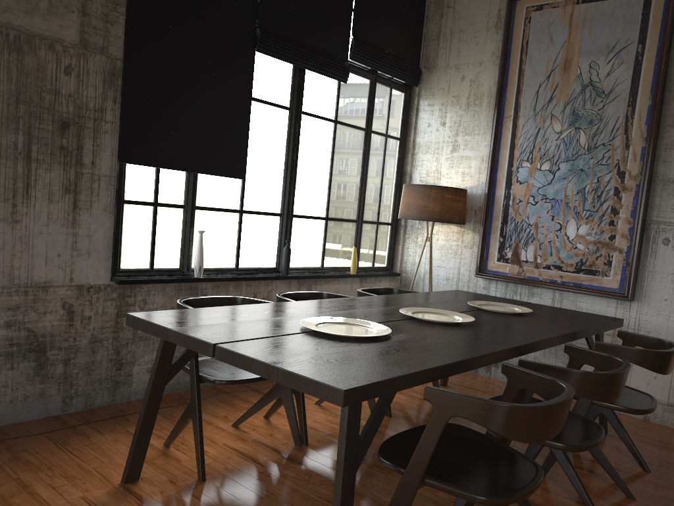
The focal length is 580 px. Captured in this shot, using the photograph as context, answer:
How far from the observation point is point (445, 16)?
6.89 metres

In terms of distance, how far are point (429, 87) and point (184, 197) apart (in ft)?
11.7

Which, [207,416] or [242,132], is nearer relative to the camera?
[207,416]

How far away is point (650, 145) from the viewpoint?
5.36 m

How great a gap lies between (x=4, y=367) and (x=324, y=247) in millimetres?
3324

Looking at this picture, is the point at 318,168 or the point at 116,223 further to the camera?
the point at 318,168

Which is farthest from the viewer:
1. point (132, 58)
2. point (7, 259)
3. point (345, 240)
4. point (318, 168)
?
point (345, 240)

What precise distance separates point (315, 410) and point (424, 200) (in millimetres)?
2585

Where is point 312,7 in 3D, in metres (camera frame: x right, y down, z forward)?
(-0.24, -2.56, 5.65)

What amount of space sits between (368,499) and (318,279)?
3.06 metres

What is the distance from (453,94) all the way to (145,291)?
4244 mm

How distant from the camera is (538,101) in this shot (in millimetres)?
6106

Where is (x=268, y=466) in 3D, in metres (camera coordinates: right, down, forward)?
(-0.44, 1.26, 3.77)

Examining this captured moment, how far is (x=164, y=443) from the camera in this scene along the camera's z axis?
394 cm

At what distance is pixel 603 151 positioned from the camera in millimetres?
5688

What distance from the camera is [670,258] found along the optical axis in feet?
17.6

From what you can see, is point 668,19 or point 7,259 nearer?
point 7,259

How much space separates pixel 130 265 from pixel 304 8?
2945mm

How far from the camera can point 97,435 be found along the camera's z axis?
3995 mm

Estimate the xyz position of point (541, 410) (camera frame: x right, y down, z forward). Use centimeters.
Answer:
(80, 54, 229)

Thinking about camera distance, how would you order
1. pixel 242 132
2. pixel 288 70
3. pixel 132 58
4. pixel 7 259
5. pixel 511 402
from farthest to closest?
pixel 288 70
pixel 242 132
pixel 132 58
pixel 7 259
pixel 511 402

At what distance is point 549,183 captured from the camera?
238 inches

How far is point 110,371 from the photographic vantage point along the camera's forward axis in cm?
456
